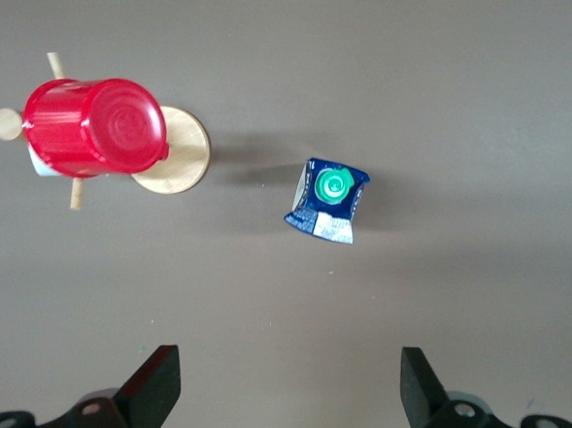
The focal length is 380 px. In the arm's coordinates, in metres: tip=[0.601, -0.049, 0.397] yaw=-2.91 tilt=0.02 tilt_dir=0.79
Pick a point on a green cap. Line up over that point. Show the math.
Green cap: pixel (333, 184)
Going straight down, the gripper lands at: (311, 243)
Gap right in the picture ≈ 0.028 m
Gap up in the picture ≈ 0.083 m
Picture right, in the arm's axes = (cos(yaw), sin(yaw)) = (cos(-2.91), sin(-2.91)) = (-0.973, -0.230)
Picture up, in the arm's axes = (-sin(yaw), cos(yaw)) = (0.230, -0.973)
Move = gap right * picture right + gap up * picture up = 0.028 * (-0.973, -0.230) + 0.083 * (0.230, -0.973) = (-0.008, -0.087) m
Target = tip + move = (0.601, -0.049) + (-0.008, -0.087) = (0.593, -0.136) m
Length of the move = sqrt((-0.008)^2 + (-0.087)^2) = 0.087 m
Lined up to begin with (within 0.02 m)? 0.087 >= 0.02, so no
